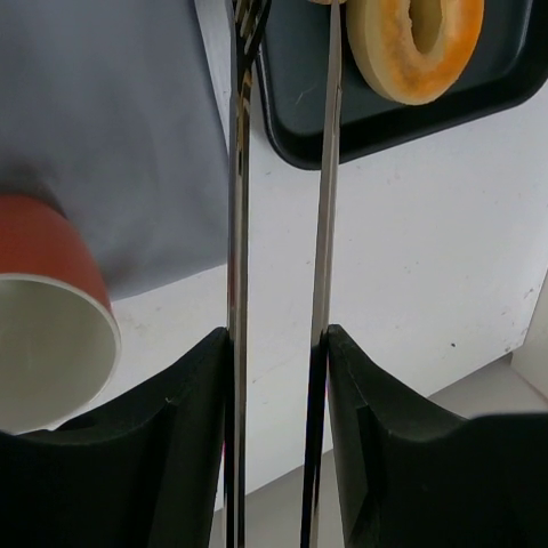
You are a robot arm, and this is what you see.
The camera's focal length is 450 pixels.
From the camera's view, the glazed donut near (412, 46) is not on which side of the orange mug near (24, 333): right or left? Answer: Left.
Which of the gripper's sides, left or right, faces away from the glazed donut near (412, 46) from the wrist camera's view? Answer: Left.
